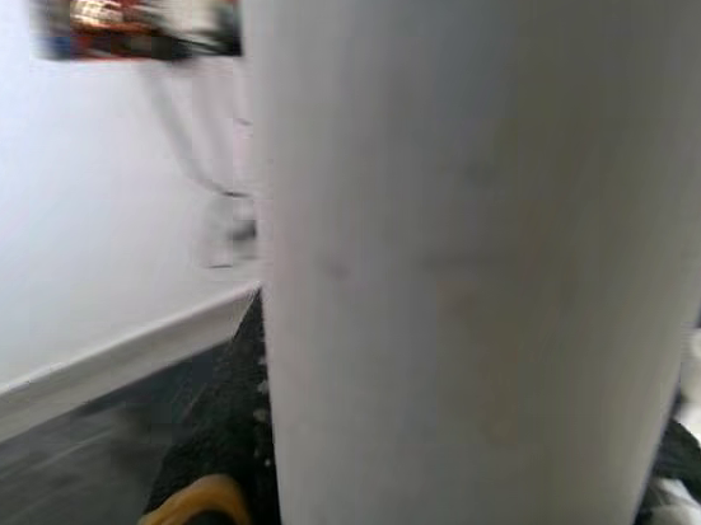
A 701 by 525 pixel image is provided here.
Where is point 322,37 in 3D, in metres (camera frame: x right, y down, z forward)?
(-0.002, -0.019, 0.044)

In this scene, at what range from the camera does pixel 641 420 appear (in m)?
0.056

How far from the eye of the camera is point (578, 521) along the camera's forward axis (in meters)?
0.059

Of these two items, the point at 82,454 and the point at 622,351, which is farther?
the point at 82,454

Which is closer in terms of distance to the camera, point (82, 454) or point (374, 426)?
point (374, 426)

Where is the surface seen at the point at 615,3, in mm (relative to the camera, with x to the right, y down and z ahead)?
(21, -20, 40)

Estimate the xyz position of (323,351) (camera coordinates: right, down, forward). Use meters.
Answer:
(-0.003, 0.009, 0.054)

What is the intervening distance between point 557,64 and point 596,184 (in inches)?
0.42

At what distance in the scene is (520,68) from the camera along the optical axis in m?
0.042

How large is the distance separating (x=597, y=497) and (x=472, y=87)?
1.89 inches

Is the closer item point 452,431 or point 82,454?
point 452,431

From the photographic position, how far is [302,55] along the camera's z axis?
45mm

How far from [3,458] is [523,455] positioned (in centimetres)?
35.0

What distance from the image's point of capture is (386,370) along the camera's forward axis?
5.2cm

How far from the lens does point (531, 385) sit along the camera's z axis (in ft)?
0.165

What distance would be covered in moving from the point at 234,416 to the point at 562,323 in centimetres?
4.3

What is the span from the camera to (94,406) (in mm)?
345

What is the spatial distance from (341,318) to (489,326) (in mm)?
14

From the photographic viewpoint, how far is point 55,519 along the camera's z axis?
27.0 centimetres

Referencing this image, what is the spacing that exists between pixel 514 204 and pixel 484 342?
0.014m

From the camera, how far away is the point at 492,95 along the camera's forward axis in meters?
0.043
